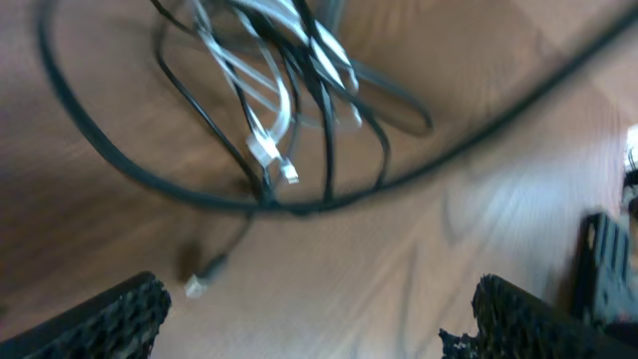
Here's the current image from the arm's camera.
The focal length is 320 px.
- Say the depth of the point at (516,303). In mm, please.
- 79 millimeters
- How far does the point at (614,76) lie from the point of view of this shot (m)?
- 0.647 meters
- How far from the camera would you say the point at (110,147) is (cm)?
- 24.7 centimeters
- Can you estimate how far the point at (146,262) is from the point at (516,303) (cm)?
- 22.9 centimeters
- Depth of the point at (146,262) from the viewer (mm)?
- 227 millimeters
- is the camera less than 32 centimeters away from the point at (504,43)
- Nope
